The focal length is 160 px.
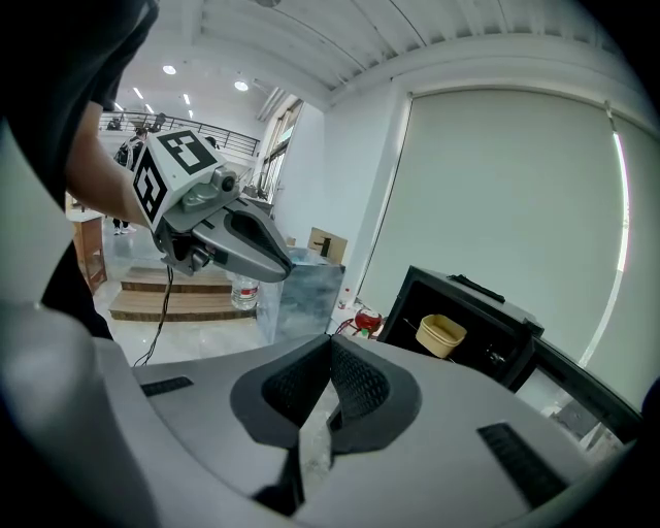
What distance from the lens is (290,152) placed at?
101.09 inches

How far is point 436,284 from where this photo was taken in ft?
1.254

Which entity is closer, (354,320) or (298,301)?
(298,301)

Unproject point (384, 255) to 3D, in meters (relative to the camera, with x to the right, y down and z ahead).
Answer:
(0.473, -0.038, 1.324)

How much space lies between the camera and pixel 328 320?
1.430 metres

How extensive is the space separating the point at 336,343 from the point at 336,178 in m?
1.653

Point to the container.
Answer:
[440,334]

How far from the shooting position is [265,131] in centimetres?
469.4

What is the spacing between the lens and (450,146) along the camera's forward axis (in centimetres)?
84.0

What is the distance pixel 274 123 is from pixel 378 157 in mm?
6071

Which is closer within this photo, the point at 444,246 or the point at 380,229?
the point at 444,246

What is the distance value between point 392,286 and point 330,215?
2.965 ft

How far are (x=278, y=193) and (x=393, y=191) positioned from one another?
7.465ft

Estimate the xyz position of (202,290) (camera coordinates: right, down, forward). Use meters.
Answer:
(-1.413, 0.341, 1.424)

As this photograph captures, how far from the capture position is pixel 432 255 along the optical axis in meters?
1.011

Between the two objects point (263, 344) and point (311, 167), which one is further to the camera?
point (311, 167)

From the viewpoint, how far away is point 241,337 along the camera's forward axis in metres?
1.223

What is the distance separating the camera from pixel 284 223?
2468 millimetres
